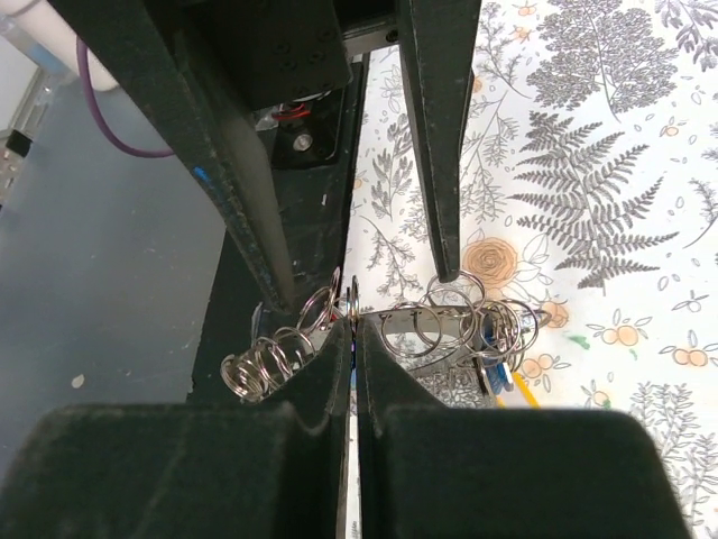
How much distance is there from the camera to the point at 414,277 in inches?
13.13

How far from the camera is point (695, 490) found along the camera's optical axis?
230 millimetres

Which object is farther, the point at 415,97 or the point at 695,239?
the point at 695,239

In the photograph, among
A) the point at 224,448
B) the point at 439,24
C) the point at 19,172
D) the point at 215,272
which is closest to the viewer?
the point at 224,448

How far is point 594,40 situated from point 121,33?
390 mm

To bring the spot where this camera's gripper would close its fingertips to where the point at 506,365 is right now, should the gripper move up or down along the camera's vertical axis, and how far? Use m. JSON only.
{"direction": "down", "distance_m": 0.040}

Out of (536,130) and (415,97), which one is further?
(536,130)

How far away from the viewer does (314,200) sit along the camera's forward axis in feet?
1.311

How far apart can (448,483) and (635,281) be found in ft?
0.993

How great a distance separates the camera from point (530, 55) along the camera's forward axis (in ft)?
1.247

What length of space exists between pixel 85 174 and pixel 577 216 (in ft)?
1.820

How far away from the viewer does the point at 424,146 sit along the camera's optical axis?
0.114 m

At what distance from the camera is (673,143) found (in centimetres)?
30.7

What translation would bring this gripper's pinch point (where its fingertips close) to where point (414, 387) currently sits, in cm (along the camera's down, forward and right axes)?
(0.4, -6.1, 1.2)

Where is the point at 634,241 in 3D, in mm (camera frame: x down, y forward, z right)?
(-21, 290, 182)

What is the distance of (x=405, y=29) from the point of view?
0.101 metres

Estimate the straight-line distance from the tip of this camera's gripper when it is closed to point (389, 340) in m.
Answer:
0.174

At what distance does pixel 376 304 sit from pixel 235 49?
22.6cm

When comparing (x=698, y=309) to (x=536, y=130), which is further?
(x=536, y=130)

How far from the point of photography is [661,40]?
0.342m

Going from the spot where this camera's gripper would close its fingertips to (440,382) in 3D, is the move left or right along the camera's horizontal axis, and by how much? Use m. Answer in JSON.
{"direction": "right", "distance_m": 0.056}

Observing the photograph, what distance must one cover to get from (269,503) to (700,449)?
11.41 inches

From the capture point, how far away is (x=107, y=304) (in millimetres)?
439

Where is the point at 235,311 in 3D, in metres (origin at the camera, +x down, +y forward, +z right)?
(0.032, 0.377, -0.106)

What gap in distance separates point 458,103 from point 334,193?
292 mm

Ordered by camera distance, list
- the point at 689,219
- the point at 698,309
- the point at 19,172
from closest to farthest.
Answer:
1. the point at 698,309
2. the point at 689,219
3. the point at 19,172

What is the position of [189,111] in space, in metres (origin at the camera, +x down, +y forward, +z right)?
(-0.040, 0.108, -0.042)
